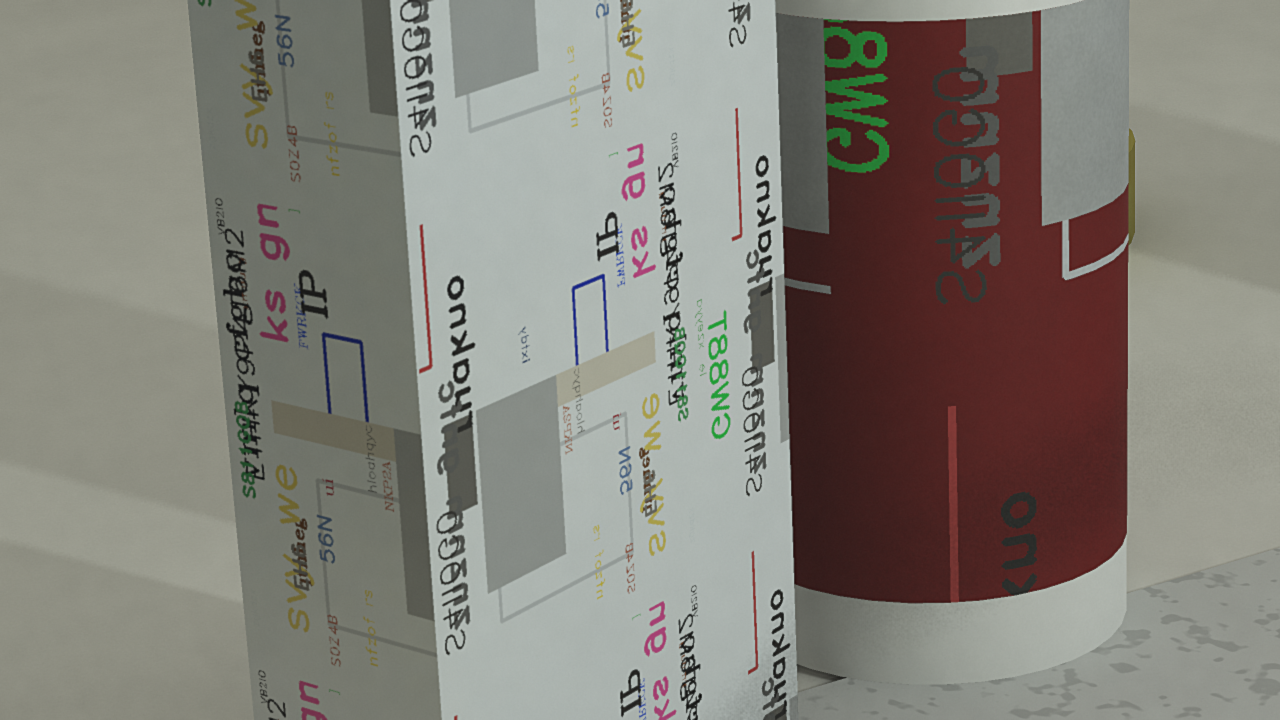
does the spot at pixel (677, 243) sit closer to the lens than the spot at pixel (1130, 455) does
yes
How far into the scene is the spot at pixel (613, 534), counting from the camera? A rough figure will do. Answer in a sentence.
From the viewpoint of this photo, the spot at pixel (613, 534) is 46 cm away.
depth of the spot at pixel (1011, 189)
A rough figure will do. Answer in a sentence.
The picture puts the spot at pixel (1011, 189) at a depth of 51 cm.
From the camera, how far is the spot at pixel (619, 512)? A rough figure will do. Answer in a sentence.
As far as I can tell, the spot at pixel (619, 512) is 46 cm from the camera.
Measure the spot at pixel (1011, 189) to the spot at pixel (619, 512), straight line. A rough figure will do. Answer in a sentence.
Measured point to point, the spot at pixel (1011, 189) and the spot at pixel (619, 512) are 9 cm apart.
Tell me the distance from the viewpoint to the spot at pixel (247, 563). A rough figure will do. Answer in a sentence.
The spot at pixel (247, 563) is at a depth of 45 cm.
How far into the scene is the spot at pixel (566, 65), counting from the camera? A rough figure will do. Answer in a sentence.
The estimated depth of the spot at pixel (566, 65) from the camera is 43 cm.
